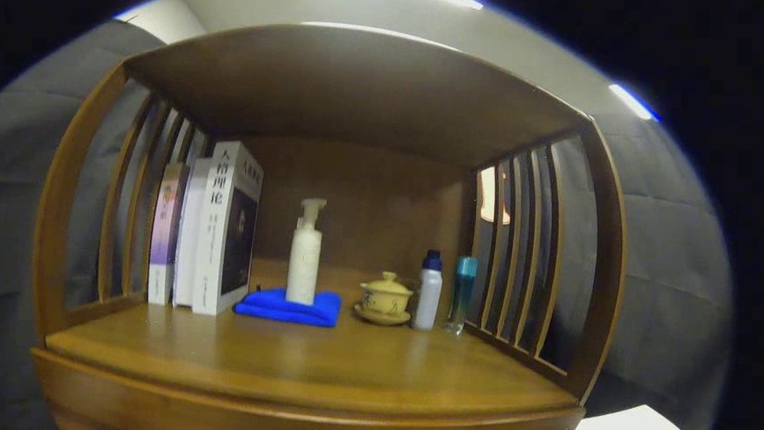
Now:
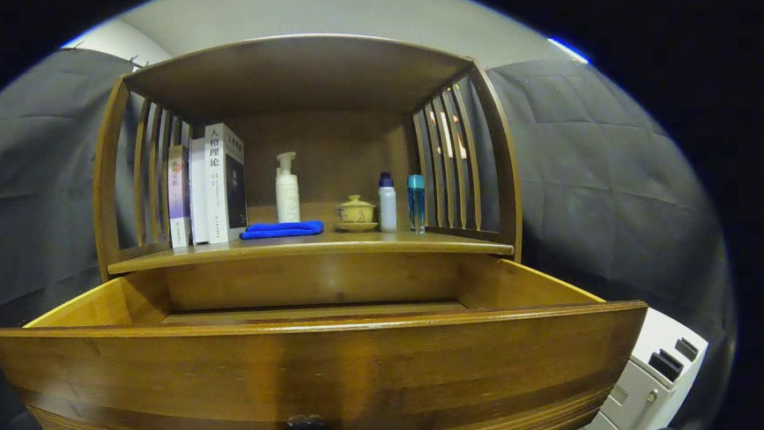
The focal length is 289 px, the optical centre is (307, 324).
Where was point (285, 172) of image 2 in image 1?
[307, 226]
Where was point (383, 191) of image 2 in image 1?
[427, 276]
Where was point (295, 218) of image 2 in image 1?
[309, 292]
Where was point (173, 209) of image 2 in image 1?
[155, 251]
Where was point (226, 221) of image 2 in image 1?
[219, 284]
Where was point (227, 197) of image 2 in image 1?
[226, 250]
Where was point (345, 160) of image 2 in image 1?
[385, 218]
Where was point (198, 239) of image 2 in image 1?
[180, 300]
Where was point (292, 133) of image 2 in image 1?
[327, 170]
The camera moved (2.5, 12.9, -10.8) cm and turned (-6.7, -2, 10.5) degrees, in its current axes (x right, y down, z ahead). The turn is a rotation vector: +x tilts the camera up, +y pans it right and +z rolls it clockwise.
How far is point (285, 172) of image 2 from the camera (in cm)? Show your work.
Match in image 1: (307, 226)
Lens distortion: too large to triangulate
Depth ≈ 48.6 cm
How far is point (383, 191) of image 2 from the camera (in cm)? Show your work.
Match in image 1: (427, 276)
Lens distortion: too large to triangulate
Depth ≈ 47.9 cm
